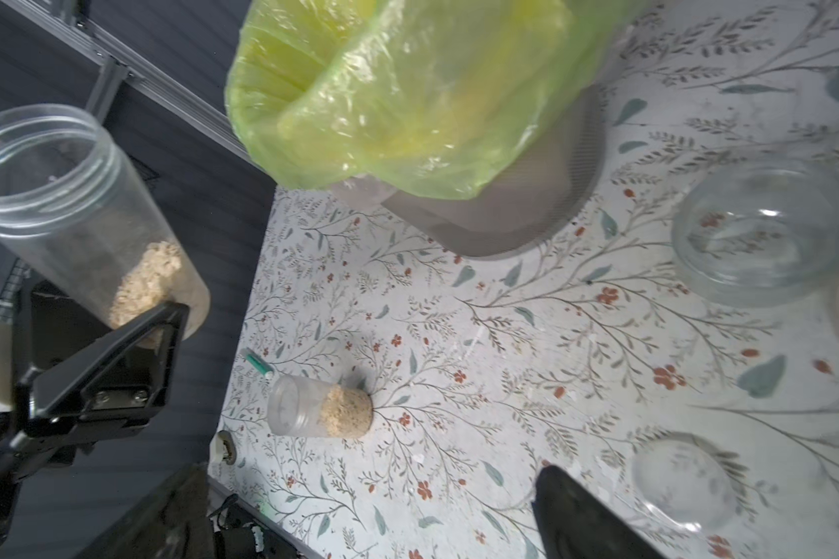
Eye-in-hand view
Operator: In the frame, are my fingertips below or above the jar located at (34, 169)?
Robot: below
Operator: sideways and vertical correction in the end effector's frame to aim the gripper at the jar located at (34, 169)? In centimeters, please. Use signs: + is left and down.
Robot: [13.3, -7.0]
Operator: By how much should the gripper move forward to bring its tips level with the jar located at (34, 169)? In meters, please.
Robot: 0.073
